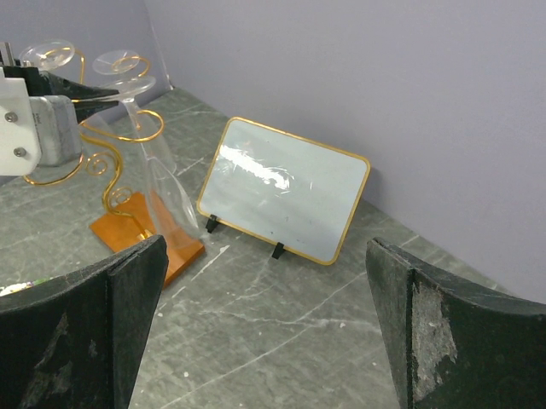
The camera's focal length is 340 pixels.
1. is point (368,204) nearer to camera compared to point (461,81)
(yes/no)
no
2. Please tell me the depth of point (107,98) as seen from the camera. (Unit: cm)
roughly 32.4 centimeters
3. For point (439,384) and point (116,198), whose distance to the camera is larger?
point (116,198)
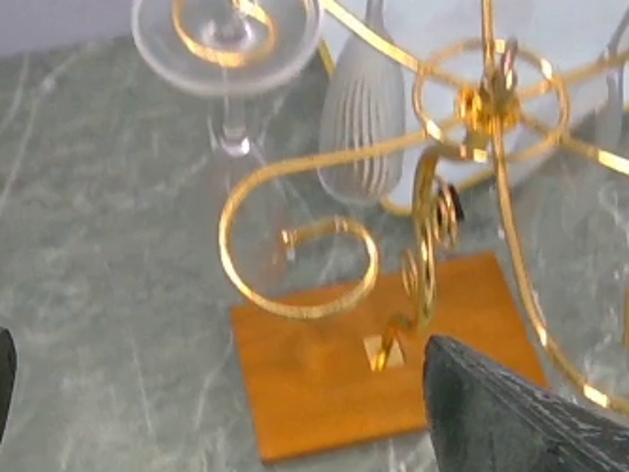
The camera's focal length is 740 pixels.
4. is point (501,270) nearer to camera compared to point (240,42)
(yes/no)
no
5. Please tell me the depth of point (72,78) as seen from the camera. (Unit: cm)
roughly 69.0 centimeters
6. For point (23,382) and point (121,101), whose distance to the camera is larger?
point (121,101)
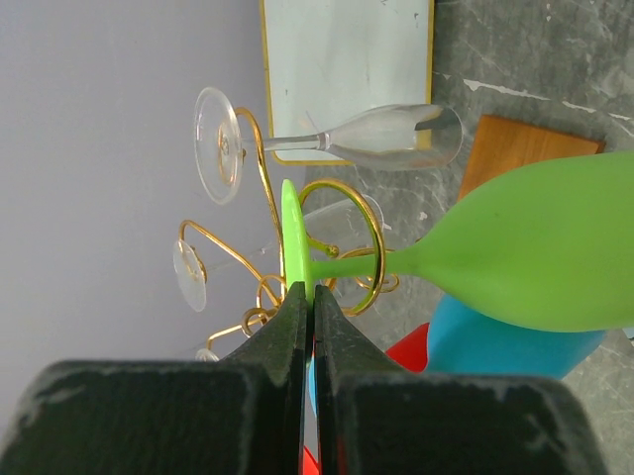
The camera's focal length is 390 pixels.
7. is point (104,51) nearer to camera compared to point (211,113)
(yes/no)
no
8. Please tell me the depth of point (489,96) as seen from the camera. (Unit: cm)
roughly 42.7 centimeters
9. For point (23,111) and point (214,391), whose distance to the camera is larger?
point (23,111)
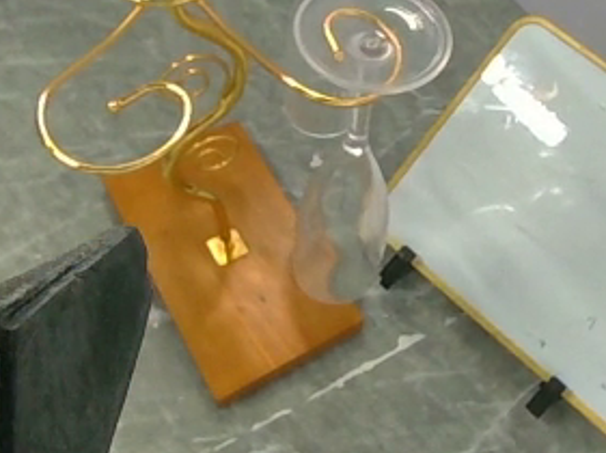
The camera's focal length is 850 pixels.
10. is point (93,80) nearer to camera compared to point (434,229)
(yes/no)
no
11. Please tell me the depth of point (591,277) as seen from the camera. (Unit: cm)
roughly 59.8 centimeters
